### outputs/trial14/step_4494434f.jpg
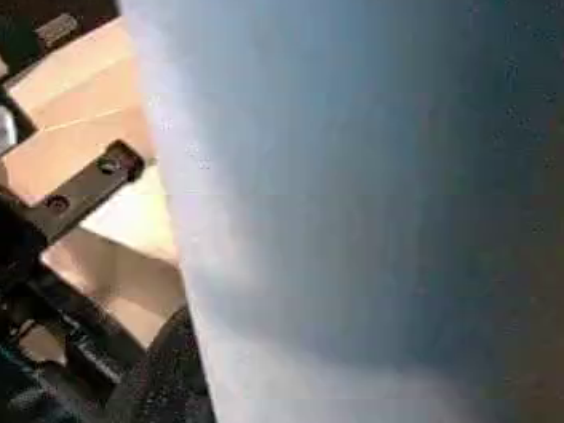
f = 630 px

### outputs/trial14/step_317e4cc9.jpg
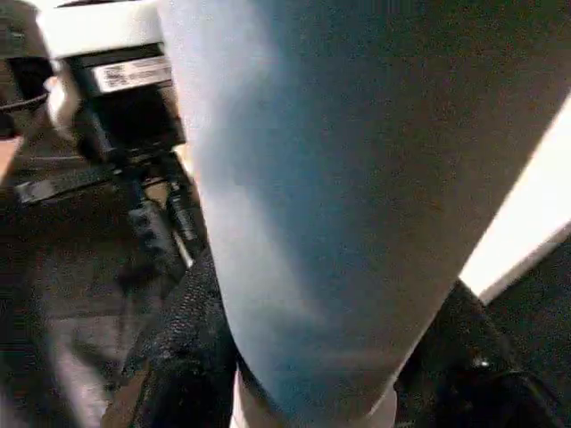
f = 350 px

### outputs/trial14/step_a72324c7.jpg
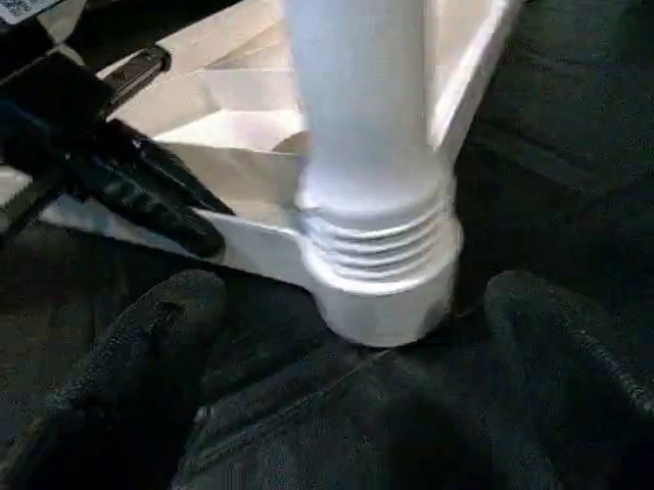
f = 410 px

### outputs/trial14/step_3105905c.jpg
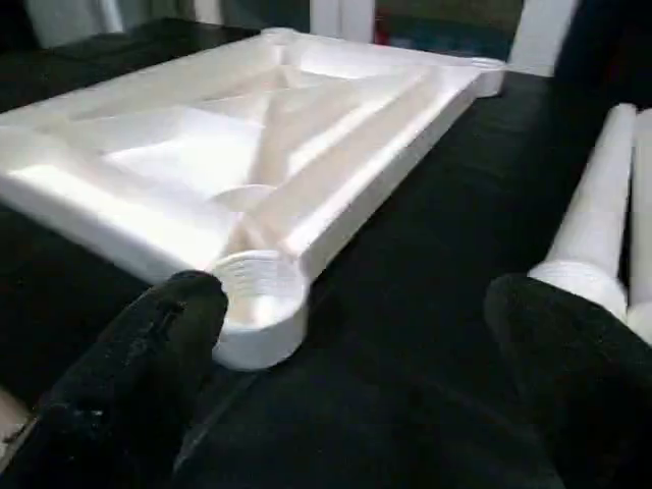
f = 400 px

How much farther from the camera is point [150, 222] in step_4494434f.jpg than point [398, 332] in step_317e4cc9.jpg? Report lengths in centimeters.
21.8 cm
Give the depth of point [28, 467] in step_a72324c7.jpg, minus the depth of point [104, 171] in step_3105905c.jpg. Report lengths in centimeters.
-25.4 cm
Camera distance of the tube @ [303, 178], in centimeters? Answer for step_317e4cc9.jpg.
4.5 cm
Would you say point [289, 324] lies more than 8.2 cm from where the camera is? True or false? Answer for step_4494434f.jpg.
false
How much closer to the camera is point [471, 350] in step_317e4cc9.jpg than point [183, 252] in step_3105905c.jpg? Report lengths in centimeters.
18.5 cm
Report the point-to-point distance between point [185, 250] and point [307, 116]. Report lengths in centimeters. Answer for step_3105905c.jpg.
28.1 cm
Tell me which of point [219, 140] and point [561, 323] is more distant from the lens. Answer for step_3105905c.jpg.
point [219, 140]
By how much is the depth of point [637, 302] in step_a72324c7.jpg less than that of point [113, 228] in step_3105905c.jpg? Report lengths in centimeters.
10.0 cm
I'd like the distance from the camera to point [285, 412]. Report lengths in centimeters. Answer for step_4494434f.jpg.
6.2 cm
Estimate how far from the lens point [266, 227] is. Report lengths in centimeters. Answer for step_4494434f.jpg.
5.0 cm
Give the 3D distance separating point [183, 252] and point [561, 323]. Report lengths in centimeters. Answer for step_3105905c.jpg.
22.5 cm
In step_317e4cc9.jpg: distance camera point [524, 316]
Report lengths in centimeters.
19.8 cm
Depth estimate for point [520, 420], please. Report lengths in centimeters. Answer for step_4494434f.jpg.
5.7 cm
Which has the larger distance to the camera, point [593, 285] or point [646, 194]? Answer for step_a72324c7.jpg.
point [646, 194]
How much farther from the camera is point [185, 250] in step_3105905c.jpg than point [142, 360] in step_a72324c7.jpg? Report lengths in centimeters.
19.1 cm
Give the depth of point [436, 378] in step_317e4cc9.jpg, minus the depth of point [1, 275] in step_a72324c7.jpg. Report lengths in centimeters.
-18.2 cm
